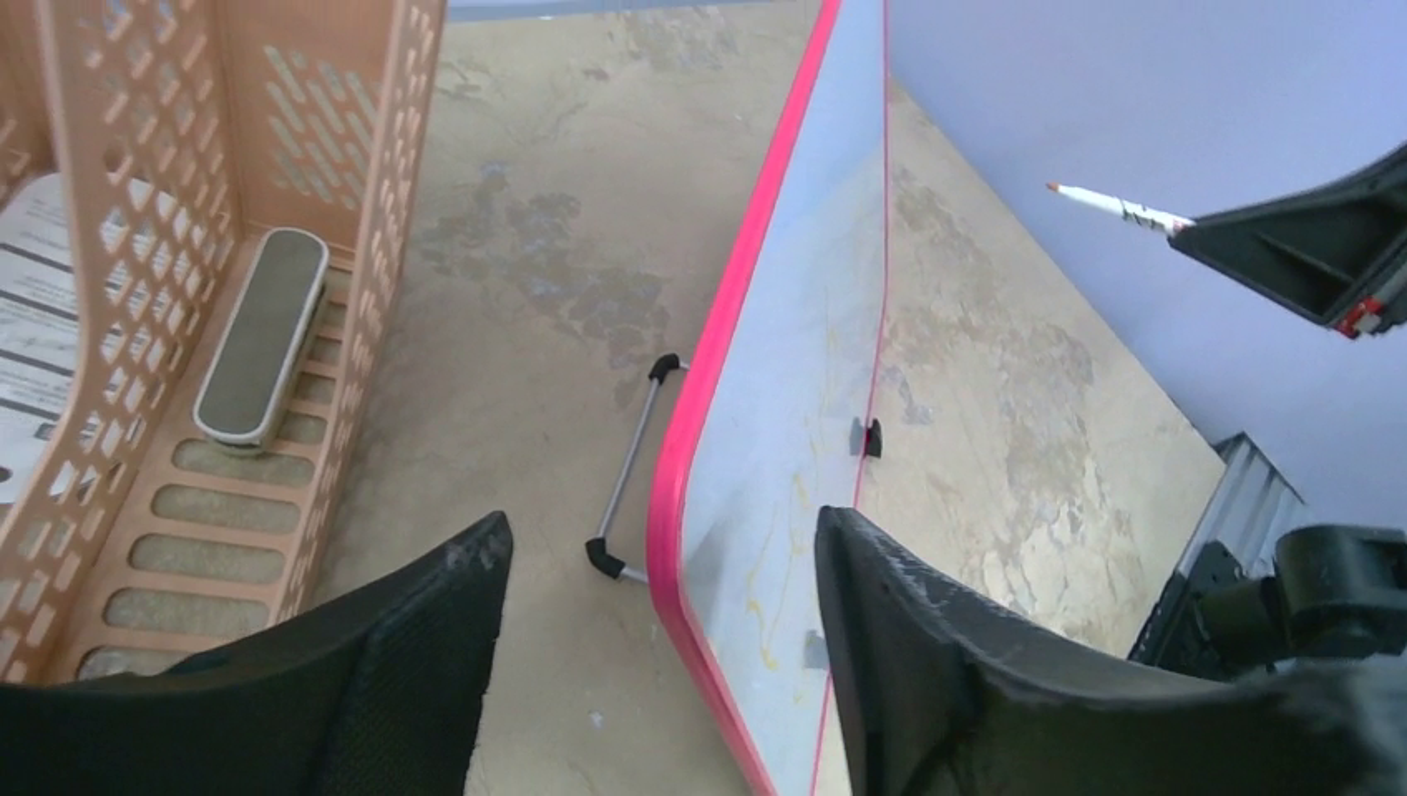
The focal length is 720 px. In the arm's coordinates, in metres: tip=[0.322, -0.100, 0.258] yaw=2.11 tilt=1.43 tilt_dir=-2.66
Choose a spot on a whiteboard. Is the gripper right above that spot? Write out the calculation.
Whiteboard: at (759, 451)
Going straight down, the gripper lands at: (676, 525)
Gap right in the image ~ 0.031 m
Gap up in the image ~ 0.034 m
Image right, in the arm's axes = (cos(yaw), sin(yaw)) = (cos(2.11), sin(2.11)) = (-0.513, 0.858)
Image up, in the arm's axes = (-sin(yaw), cos(yaw)) = (-0.858, -0.513)
Move = gap right * image right + gap up * image up = 0.031 * (-0.513, 0.858) + 0.034 * (-0.858, -0.513) = (-0.045, 0.009) m
New position = tip + move = (0.322, -0.100) + (-0.045, 0.009) = (0.277, -0.091) m
Length of the move = sqrt((-0.045)**2 + 0.009**2) = 0.046 m
Lined up (within 0.02 m)? 0.046 >= 0.02, so no
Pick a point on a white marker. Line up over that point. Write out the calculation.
White marker: at (1130, 211)
Going straight down, the gripper lands at: (676, 525)
Gap right in the image ~ 0.273 m
Gap up in the image ~ 0.248 m
Image right, in the arm's axes = (cos(yaw), sin(yaw)) = (cos(2.11), sin(2.11)) = (-0.513, 0.858)
Image up, in the arm's axes = (-sin(yaw), cos(yaw)) = (-0.858, -0.513)
Move = gap right * image right + gap up * image up = 0.273 * (-0.513, 0.858) + 0.248 * (-0.858, -0.513) = (-0.353, 0.107) m
New position = tip + move = (0.322, -0.100) + (-0.353, 0.107) = (-0.031, 0.007) m
Length of the move = sqrt((-0.353)**2 + 0.107**2) = 0.369 m
Lined up already (within 0.02 m)? 0.369 >= 0.02, so no
